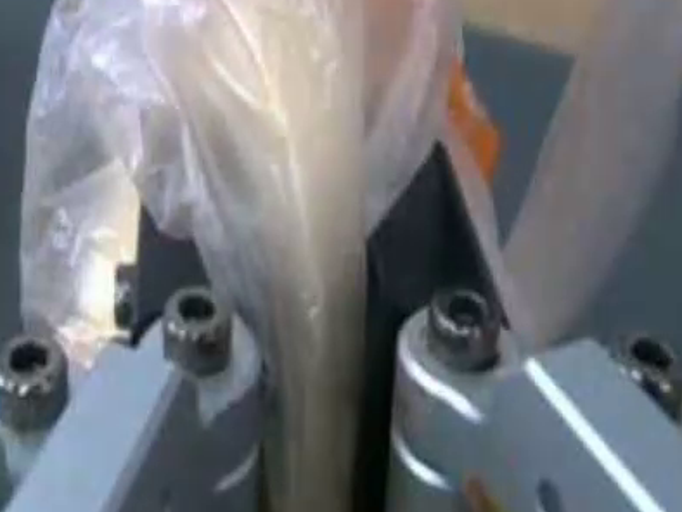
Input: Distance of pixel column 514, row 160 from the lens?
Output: 0.314 m
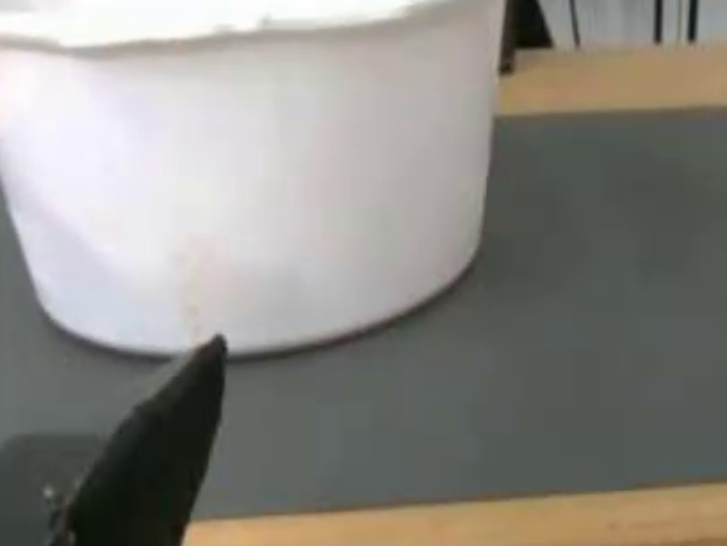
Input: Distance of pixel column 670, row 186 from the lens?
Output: 0.457 m
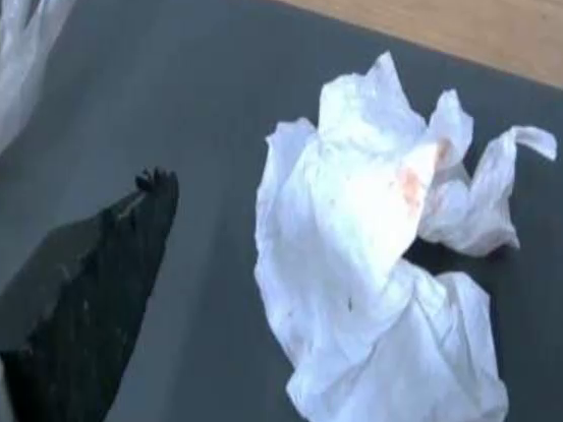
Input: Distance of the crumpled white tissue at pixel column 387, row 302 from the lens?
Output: 0.109 m
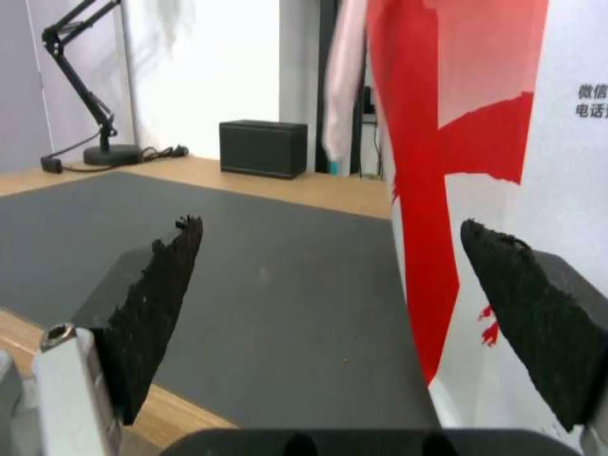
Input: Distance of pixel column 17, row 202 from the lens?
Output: 0.561 m
